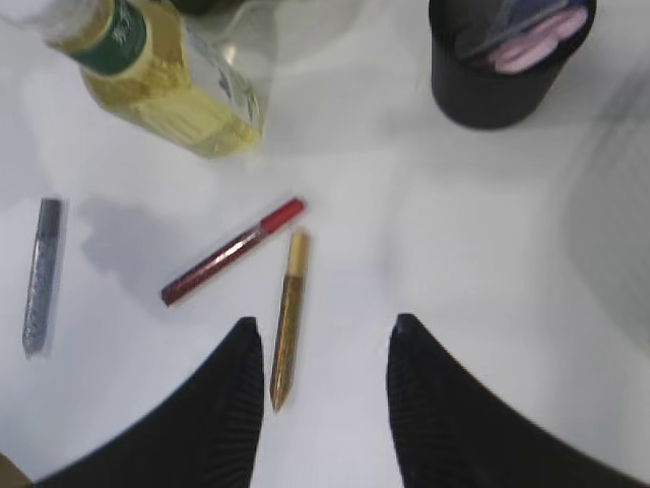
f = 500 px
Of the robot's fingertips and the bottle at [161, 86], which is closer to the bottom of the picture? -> The robot's fingertips are closer to the bottom edge than the bottle at [161, 86].
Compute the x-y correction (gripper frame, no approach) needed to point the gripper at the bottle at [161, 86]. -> To center the bottle at [161, 86] on the tool axis, the gripper moves 8.2 cm left and 3.0 cm up.
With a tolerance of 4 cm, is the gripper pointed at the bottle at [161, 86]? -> No
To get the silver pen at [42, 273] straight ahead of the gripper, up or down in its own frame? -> In the gripper's frame, the vertical direction toward the silver pen at [42, 273] is down.
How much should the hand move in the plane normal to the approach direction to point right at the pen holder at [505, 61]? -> To line the gripper up with the pen holder at [505, 61] in its own frame, it should move 9.8 cm right and 4.3 cm up.
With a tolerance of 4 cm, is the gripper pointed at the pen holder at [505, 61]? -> No
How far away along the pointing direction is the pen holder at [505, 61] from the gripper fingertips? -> The forward distance from the fingertips along the gripper's axis to the pen holder at [505, 61] is 16.9 cm.
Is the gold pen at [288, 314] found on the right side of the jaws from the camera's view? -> No
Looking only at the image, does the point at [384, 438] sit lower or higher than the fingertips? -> The point at [384, 438] is lower in the image.
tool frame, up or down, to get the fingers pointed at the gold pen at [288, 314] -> To aim directly at the gold pen at [288, 314], the end effector must shift, in its own frame, down.
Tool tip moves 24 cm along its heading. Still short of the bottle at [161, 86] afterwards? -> No
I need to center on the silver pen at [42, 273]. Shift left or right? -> In the photo, the silver pen at [42, 273] is found to the left of the gripper.
